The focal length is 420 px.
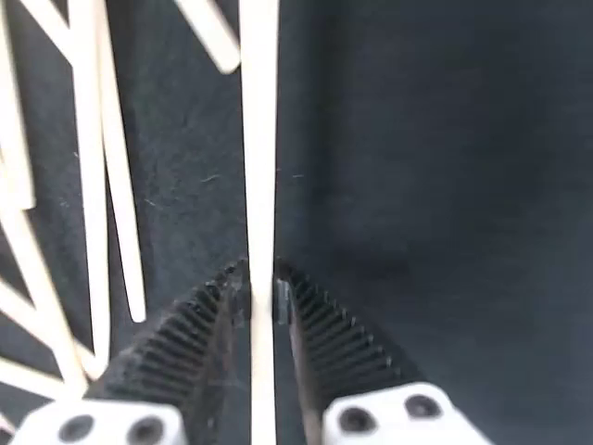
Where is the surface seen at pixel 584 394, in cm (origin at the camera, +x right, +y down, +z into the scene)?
(13.1, 7.9, 18.7)

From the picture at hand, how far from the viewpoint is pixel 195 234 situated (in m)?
0.142

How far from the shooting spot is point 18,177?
0.129m

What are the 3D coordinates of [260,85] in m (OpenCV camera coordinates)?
(-0.008, -0.035, 0.112)

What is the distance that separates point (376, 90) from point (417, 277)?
7.0 cm

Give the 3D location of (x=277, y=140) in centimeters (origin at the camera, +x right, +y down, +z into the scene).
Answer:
(-0.4, -2.5, 13.6)

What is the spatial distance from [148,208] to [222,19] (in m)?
0.062

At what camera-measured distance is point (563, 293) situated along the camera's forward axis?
168 mm

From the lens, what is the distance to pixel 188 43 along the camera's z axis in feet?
0.402

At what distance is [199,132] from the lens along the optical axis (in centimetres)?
13.1

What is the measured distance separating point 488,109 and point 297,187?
2.68 inches

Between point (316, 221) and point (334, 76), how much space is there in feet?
0.157

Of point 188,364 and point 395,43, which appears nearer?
point 188,364

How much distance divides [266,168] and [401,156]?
51 millimetres

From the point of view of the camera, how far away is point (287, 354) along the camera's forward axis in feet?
0.507

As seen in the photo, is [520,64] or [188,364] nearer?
[188,364]

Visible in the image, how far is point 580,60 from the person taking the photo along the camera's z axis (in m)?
0.137

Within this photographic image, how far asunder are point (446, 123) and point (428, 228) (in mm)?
37

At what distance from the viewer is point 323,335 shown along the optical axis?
0.329ft

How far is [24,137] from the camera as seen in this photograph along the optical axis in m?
0.127
